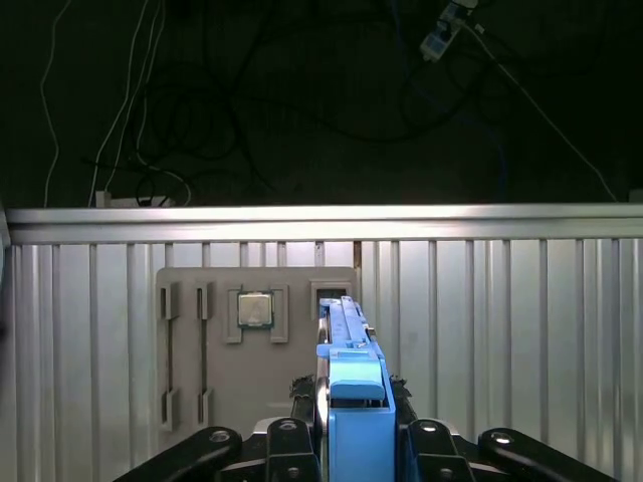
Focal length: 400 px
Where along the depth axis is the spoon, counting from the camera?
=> not visible
Give me the range from the camera to the point at [587, 119].
=> around 1.255 m
Please tell me the depth of the point at [405, 86] as seen from the camera.
=> around 1.245 m
Give a pixel on a processor chip, and its distance along the optical axis in meters.
=> [253, 310], 0.399 m
